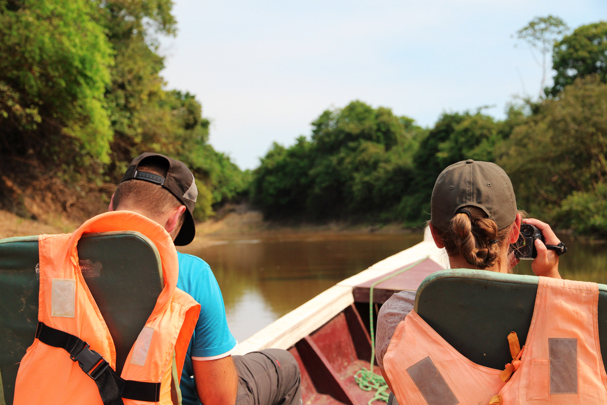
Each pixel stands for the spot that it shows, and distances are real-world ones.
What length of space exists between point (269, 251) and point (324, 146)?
15188mm

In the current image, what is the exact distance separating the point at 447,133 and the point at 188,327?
23.8 m

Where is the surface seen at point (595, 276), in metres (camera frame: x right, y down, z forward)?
(5.50, 1.40, 8.14)

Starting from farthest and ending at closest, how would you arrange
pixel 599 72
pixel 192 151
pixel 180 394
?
pixel 599 72 > pixel 192 151 > pixel 180 394

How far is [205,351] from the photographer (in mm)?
1031

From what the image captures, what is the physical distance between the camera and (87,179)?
12182 mm

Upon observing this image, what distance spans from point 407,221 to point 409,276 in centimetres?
1982

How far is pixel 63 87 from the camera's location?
30.0ft

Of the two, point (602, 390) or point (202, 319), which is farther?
point (202, 319)

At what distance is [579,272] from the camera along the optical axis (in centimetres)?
861

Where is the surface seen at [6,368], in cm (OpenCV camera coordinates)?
(-69, 39, 100)

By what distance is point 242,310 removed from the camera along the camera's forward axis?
20.8 feet

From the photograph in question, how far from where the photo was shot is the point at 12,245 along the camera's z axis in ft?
3.16

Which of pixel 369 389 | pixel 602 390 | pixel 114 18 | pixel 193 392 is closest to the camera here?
pixel 602 390

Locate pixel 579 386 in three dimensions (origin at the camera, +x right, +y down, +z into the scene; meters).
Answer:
(0.51, 0.34, 0.79)

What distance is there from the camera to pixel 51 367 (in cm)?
91

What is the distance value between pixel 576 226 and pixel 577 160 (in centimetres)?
234

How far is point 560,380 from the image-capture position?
806 millimetres

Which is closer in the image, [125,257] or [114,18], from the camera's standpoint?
[125,257]

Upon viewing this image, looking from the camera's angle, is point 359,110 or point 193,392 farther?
point 359,110

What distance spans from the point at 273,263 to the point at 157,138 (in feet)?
17.8

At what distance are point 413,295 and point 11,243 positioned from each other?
0.95m

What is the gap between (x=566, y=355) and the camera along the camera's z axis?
2.64 ft
